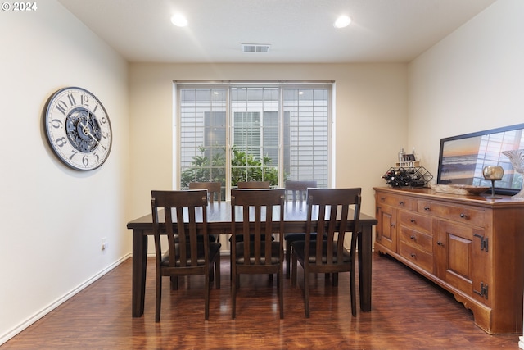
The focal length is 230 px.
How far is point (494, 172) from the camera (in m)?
1.807
